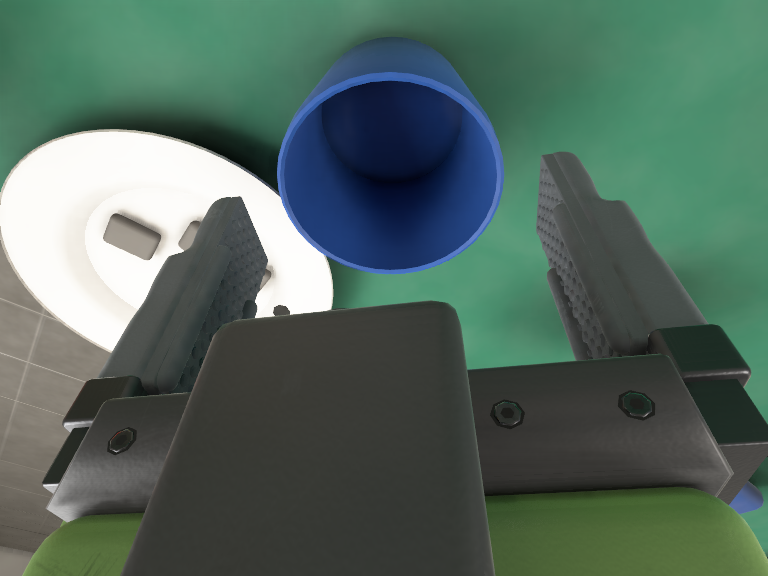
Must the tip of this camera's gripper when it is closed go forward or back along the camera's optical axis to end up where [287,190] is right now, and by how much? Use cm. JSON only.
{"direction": "forward", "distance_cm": 2.7}

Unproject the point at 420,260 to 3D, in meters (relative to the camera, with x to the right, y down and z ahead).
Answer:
(0.016, -0.012, 0.207)

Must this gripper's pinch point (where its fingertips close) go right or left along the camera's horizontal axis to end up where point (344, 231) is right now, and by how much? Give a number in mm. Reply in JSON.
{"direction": "left", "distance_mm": 21}

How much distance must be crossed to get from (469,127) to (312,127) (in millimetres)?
71

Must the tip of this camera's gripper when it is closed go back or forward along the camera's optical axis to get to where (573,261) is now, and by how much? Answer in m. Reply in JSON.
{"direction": "back", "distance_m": 0.048}

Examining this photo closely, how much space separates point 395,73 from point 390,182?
10.0 centimetres

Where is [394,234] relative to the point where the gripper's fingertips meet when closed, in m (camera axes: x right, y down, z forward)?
(0.002, 0.000, 0.066)

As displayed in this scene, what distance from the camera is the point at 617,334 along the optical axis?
88mm

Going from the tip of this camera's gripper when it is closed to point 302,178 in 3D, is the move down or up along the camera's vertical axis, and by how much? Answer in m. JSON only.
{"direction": "up", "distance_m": 0.022}

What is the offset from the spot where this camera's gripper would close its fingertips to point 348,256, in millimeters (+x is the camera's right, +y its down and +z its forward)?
(-18, 11, 50)

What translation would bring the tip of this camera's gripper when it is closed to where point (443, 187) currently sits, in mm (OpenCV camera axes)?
(27, -24, 73)

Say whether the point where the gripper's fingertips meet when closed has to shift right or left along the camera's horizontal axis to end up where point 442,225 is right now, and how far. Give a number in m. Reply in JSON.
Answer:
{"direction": "right", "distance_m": 0.024}

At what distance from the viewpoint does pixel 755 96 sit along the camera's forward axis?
21.8 cm

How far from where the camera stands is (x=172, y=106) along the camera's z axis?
228mm

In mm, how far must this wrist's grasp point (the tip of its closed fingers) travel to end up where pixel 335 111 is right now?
93

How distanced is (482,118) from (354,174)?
9.8cm

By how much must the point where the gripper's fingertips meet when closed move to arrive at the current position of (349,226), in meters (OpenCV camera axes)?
(-0.019, -0.003, 0.063)

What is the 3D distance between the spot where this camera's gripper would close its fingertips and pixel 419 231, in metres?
0.07

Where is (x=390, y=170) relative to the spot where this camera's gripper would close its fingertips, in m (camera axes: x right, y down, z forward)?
(0.001, -0.036, 0.088)

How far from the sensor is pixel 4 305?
1.45 meters
